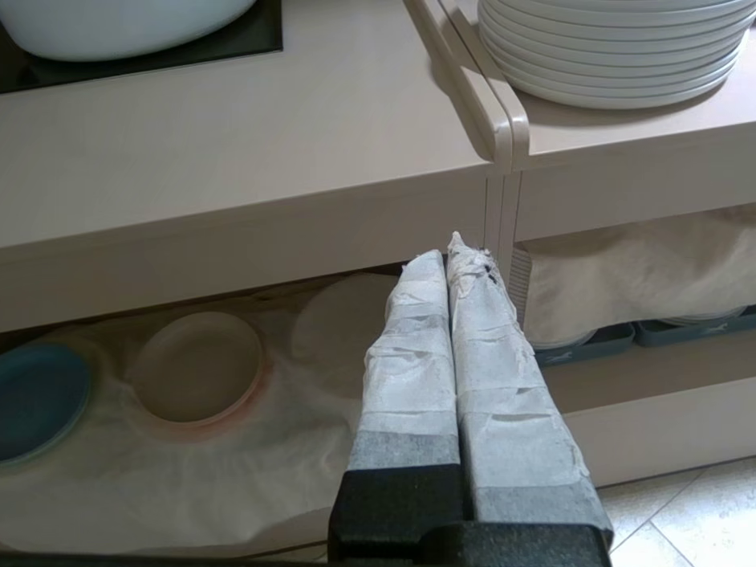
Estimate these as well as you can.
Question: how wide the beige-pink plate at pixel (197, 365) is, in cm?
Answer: 19 centimetres.

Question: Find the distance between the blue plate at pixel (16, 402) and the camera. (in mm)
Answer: 778 millimetres.

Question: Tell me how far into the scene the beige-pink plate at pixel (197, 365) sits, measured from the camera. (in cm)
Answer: 80 centimetres.

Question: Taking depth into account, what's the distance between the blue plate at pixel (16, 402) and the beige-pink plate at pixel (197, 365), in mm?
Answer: 275 millimetres.

